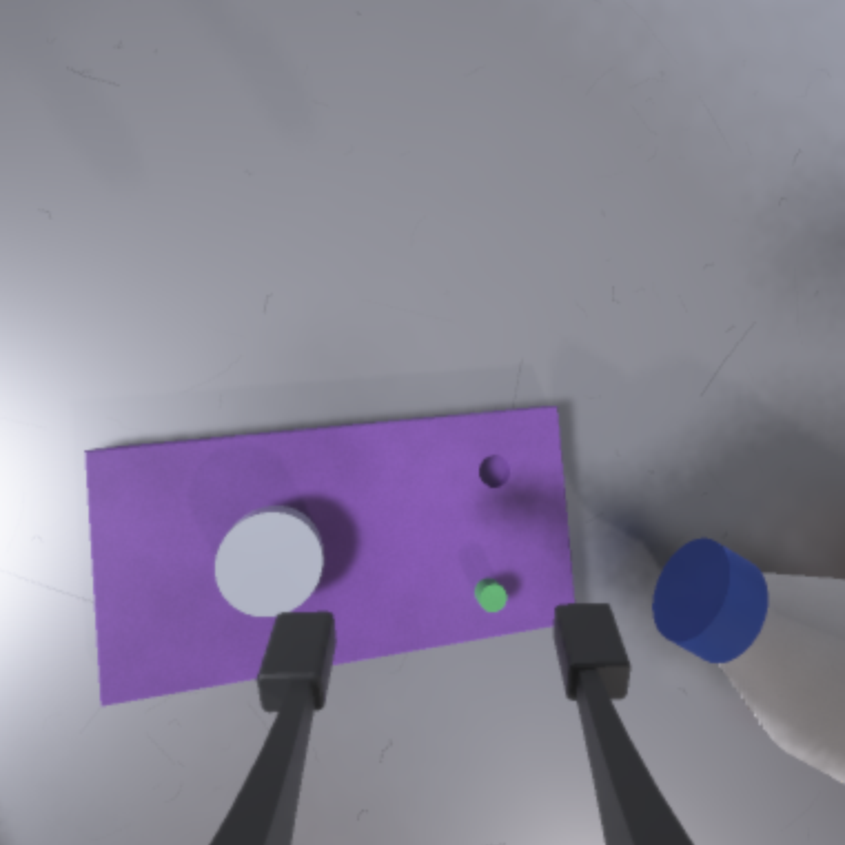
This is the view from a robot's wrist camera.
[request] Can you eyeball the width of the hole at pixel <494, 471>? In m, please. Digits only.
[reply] 0.009
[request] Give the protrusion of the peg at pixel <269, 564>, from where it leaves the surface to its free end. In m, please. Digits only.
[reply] 0.010
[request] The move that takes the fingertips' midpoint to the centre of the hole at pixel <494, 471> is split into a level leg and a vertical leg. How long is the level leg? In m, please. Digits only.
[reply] 0.033
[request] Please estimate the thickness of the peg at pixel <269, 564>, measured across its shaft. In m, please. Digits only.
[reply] 0.026
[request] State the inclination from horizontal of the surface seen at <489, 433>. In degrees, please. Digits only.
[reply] 0
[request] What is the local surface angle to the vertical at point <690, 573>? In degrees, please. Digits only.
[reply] 0
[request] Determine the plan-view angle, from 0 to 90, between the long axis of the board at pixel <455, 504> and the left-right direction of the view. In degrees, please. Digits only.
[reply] 5
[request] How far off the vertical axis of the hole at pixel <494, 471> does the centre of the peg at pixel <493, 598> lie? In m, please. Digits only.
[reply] 0.034
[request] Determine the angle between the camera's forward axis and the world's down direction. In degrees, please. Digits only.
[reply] 9
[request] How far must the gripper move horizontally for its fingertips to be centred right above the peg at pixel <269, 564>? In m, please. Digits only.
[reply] 0.036
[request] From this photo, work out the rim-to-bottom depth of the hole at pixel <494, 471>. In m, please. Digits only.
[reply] 0.005
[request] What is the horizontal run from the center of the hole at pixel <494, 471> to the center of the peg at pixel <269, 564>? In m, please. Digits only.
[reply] 0.065
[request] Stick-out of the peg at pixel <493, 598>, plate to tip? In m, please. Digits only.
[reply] 0.007
